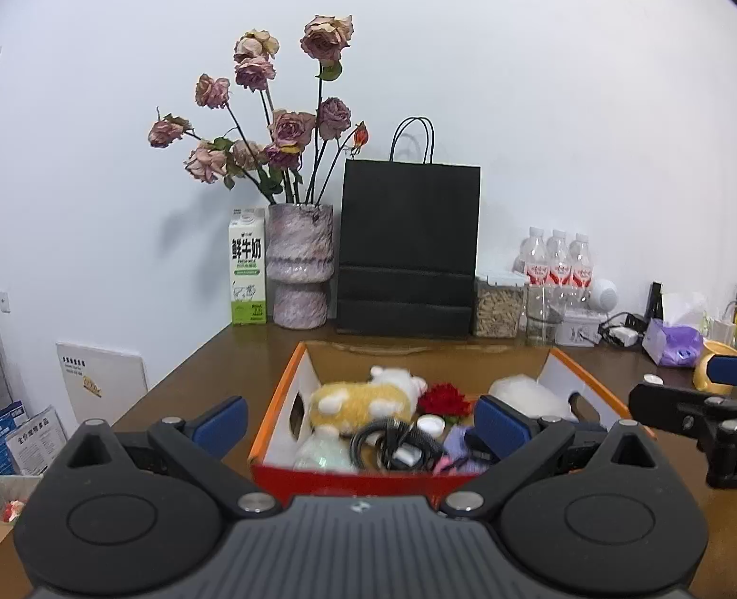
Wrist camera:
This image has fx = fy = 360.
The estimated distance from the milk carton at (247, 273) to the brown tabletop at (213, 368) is 0.245 meters.
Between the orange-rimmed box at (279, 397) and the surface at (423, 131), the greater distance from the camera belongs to the surface at (423, 131).
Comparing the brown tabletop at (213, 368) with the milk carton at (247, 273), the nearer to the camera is the brown tabletop.
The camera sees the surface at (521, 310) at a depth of 0.662 meters.
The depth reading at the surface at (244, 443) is 0.331 meters.
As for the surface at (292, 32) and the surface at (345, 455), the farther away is the surface at (292, 32).
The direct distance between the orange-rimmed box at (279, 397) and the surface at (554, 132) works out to 0.785 meters.
